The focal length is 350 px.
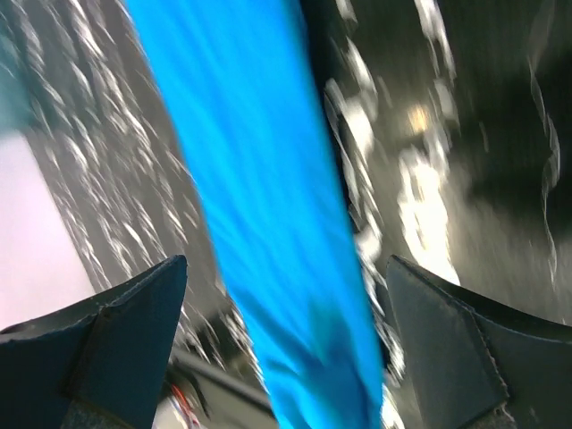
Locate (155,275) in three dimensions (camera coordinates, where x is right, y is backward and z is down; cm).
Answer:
(-4.5, -11.7, 1.9)

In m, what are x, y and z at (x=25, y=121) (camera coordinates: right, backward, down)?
(-0.412, -0.539, -0.152)

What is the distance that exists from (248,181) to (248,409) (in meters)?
0.313

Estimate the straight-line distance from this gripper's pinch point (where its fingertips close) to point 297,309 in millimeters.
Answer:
131

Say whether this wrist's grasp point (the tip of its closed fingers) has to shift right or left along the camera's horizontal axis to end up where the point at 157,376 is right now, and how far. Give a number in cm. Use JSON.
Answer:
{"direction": "left", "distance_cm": 4.2}

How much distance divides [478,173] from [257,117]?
0.128 metres

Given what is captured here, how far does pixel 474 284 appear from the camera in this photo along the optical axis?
0.178m

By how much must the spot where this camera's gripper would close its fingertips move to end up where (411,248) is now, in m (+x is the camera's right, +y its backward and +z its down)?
(0.070, -0.045, -0.003)

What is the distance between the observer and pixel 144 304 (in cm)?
10.6

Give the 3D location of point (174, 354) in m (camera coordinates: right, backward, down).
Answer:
(-0.174, -0.527, 0.206)

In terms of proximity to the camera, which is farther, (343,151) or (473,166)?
(343,151)

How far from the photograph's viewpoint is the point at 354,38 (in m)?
0.172

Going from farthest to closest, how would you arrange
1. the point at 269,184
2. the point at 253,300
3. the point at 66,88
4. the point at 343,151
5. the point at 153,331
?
the point at 66,88
the point at 253,300
the point at 269,184
the point at 343,151
the point at 153,331

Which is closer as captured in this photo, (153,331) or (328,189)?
(153,331)

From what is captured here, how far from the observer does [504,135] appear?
0.145m

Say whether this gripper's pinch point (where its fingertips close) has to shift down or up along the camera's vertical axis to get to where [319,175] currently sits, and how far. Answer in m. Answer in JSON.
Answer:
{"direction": "up", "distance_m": 0.044}

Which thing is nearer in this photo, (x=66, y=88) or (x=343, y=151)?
(x=343, y=151)

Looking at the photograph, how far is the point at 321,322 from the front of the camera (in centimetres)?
25.4

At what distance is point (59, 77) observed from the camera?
16.84 inches

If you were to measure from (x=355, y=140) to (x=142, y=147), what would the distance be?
249 mm

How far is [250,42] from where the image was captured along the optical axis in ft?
0.653

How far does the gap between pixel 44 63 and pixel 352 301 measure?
0.488 metres

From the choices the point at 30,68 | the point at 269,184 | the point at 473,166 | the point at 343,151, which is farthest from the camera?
the point at 30,68

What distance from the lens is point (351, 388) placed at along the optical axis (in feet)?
0.785

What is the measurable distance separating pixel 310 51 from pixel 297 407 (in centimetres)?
28.9

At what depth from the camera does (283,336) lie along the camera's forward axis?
0.294m

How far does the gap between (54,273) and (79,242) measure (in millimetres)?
110
